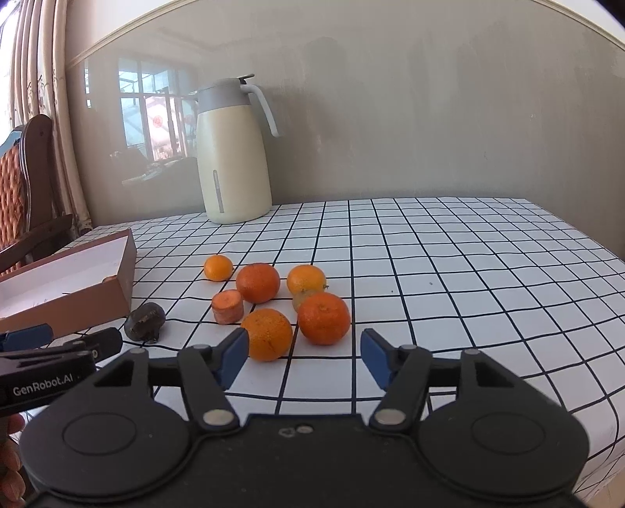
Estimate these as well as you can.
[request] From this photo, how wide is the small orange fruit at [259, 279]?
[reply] ~42mm.
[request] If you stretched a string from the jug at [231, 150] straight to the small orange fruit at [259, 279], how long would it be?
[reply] ~307mm.
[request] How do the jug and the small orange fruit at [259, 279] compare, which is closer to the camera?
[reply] The small orange fruit.
